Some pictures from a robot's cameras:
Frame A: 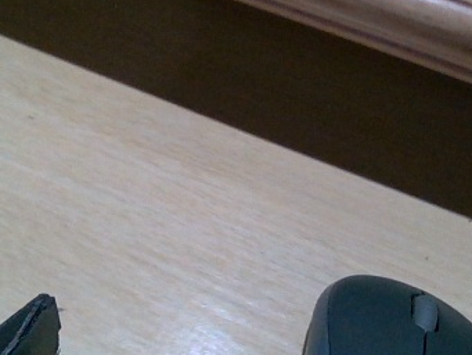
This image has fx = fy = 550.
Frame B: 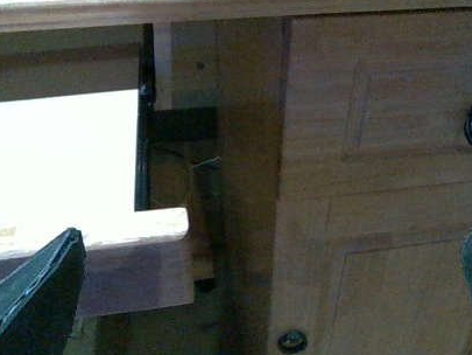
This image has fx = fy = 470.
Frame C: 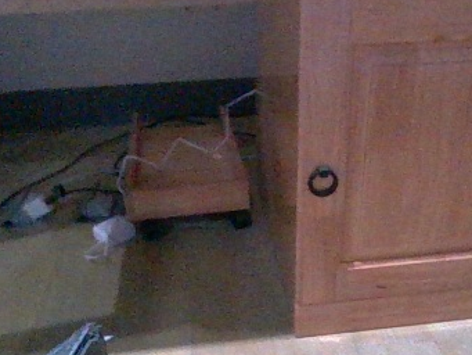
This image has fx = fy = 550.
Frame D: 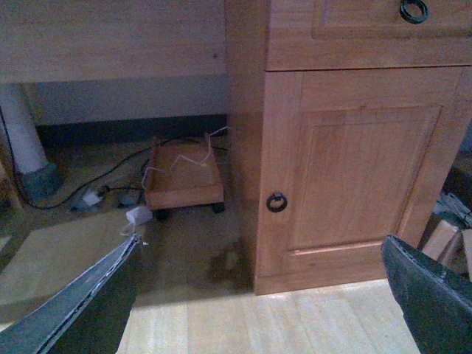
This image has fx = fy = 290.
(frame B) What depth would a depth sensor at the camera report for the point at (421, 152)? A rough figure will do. approximately 0.49 m
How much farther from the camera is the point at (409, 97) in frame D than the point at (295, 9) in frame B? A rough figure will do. 0.13 m
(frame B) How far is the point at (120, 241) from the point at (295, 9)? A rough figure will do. approximately 0.25 m
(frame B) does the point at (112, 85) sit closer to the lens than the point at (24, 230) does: no
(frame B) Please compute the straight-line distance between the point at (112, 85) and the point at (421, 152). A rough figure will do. approximately 0.32 m
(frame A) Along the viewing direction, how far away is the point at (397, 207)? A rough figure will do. approximately 0.22 m
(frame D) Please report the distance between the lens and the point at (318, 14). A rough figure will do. approximately 0.40 m
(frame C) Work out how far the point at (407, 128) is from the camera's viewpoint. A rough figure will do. approximately 0.73 m
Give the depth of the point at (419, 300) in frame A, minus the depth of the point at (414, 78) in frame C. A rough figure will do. -0.54 m
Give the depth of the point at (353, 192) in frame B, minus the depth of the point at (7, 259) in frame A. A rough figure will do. 0.32 m
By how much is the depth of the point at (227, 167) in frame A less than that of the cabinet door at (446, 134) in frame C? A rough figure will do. 0.51 m
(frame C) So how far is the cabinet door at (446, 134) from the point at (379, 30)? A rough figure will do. approximately 0.18 m
